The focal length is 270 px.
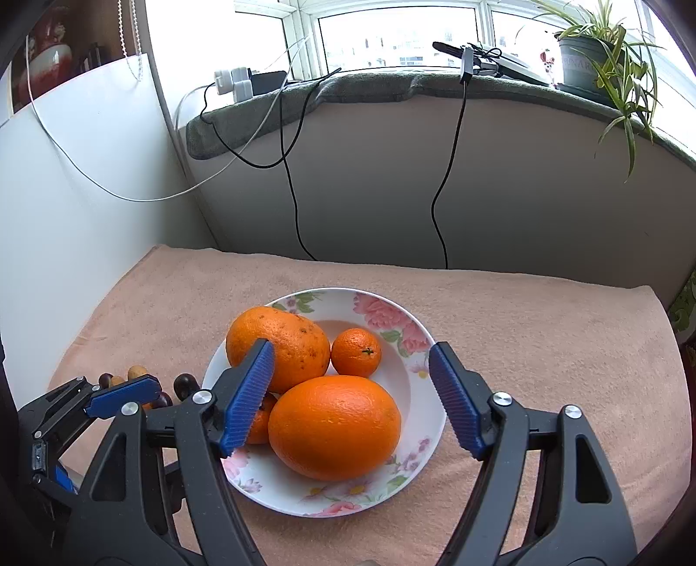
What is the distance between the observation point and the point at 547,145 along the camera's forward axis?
24.7cm

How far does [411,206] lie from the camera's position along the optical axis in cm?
37.0

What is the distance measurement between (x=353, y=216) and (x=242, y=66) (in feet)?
1.15

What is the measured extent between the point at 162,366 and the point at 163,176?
0.39 m

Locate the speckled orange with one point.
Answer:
[291, 343]

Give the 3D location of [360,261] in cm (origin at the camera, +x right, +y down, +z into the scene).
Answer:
(2.0, -2.4, 46.7)

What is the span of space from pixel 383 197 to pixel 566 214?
0.28 metres

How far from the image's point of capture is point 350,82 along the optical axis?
28.1 centimetres

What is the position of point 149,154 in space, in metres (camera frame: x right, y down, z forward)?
(-0.383, -0.230, 0.369)

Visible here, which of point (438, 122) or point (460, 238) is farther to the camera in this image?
point (460, 238)

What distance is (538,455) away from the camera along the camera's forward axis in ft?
0.39

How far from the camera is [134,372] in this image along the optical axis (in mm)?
199

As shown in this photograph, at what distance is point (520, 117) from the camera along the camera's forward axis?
24.1 centimetres

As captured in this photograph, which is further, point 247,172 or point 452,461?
point 247,172

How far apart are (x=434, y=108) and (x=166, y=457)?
18.33 inches

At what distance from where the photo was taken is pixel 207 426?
61mm

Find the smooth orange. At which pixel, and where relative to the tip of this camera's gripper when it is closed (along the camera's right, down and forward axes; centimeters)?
(335, 427), offset (-0.8, 3.6, -1.6)

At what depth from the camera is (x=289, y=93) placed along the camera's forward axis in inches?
12.24
